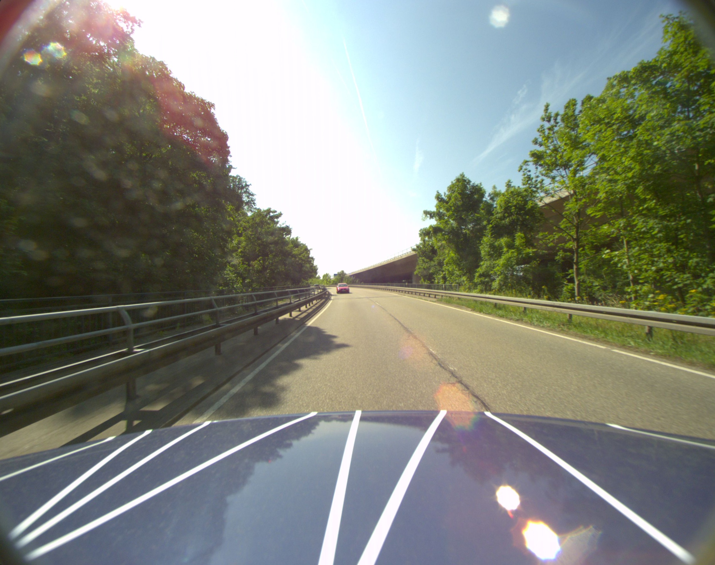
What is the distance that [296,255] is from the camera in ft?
112

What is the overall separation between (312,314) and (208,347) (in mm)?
8223

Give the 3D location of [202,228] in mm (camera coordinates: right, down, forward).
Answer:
(-10852, -3910, 17362)

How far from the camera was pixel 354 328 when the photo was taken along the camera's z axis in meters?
9.01

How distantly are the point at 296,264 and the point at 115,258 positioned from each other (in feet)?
69.1

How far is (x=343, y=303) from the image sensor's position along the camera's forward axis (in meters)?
20.1

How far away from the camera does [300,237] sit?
77436 millimetres

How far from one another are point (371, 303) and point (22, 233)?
21.9 m

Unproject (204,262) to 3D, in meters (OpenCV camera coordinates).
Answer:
(-9.99, -1.47, 16.21)

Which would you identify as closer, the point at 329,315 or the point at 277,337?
the point at 277,337

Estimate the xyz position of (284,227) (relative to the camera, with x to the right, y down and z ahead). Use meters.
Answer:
(-9.34, -7.19, 31.36)

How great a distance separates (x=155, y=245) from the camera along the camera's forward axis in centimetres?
1376

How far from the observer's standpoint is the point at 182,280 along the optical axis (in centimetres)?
1569

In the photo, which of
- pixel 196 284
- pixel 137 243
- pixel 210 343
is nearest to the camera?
pixel 210 343

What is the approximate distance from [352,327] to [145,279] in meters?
11.7

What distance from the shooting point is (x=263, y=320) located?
6.81m

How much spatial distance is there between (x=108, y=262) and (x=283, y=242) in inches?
775

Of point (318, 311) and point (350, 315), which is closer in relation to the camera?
point (350, 315)

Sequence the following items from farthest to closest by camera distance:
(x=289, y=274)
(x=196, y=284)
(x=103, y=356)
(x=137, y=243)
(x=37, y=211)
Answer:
(x=289, y=274), (x=196, y=284), (x=137, y=243), (x=37, y=211), (x=103, y=356)

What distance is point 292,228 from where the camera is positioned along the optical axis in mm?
33301

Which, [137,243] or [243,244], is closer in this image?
[137,243]

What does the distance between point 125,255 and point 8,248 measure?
9.54m

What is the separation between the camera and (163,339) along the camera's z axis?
691 cm
